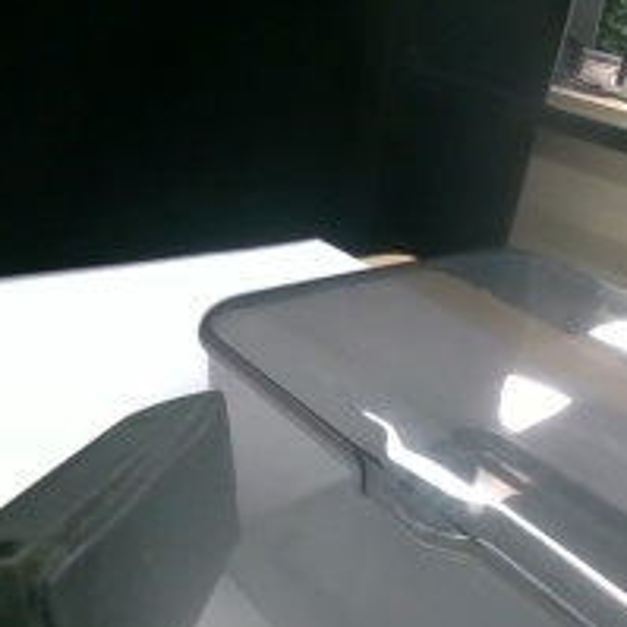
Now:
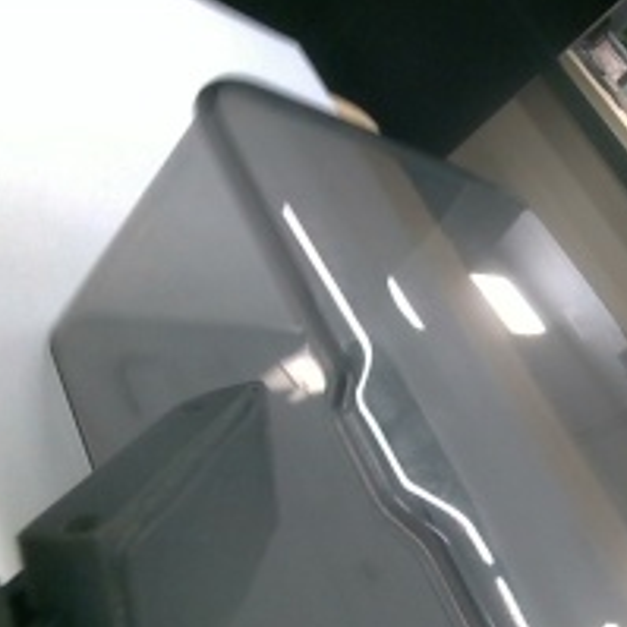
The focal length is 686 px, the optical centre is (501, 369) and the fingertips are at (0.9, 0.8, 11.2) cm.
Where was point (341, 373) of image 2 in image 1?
[361, 462]
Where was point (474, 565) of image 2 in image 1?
[530, 553]
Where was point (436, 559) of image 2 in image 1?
[482, 561]
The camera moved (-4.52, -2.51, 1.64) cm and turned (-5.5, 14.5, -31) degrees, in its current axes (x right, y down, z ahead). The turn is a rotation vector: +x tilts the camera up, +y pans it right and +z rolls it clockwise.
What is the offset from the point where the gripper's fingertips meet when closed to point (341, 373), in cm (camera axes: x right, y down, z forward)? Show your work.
Match in image 1: (361, 462)
Lens distortion: small
Without the rotation = (361, 462) rotated by (5.5, -14.5, 31) degrees = (162, 262)
Parallax in x = 162 - 341 = -179 px
Pixels from centre = 162 - 501 = -339 px
Depth = (focal length * move right - pixels from centre * move ahead) / parallax = (686 * (-4.52) - (-339) * 1.64) / (-179) = (-3100.72 - (-555.96)) / (-179) = -2544.76 / (-179) = 14.2 cm
Right of the camera = (x - centre x) * depth / focal length = (341 - 501) * 14.2 / 686 = -3.3 cm
Down from the camera = (y - centre y) * depth / focal length = (373 - 369) * 14.2 / 686 = 0.1 cm
From the fingertips = (right, down, depth) - fingertips = (-3.3, 0.1, 14.2) - (0.9, 0.8, 11.2) = (-4.2, -0.7, 3.0) cm
Between the fingers? no
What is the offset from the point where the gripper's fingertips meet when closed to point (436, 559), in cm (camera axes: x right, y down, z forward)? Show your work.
Match in image 1: (482, 561)
Lens distortion: small
Without the rotation = (482, 561) rotated by (5.5, -14.5, 31) degrees = (230, 418)
Parallax in x = 230 - 436 = -206 px
Pixels from centre = 230 - 501 = -271 px
Depth = (focal length * move right - pixels from centre * move ahead) / parallax = (686 * (-4.52) - (-271) * 1.64) / (-206) = (-3100.72 - (-444.44)) / (-206) = -2656.28 / (-206) = 12.9 cm
Right of the camera = (x - centre x) * depth / focal length = (436 - 501) * 12.9 / 686 = -1.2 cm
Down from the camera = (y - centre y) * depth / focal length = (559 - 369) * 12.9 / 686 = 3.6 cm
From the fingertips = (right, down, depth) - fingertips = (-1.2, 3.6, 12.9) - (0.9, 0.8, 11.2) = (-2.1, 2.8, 1.7) cm
Between the fingers? no
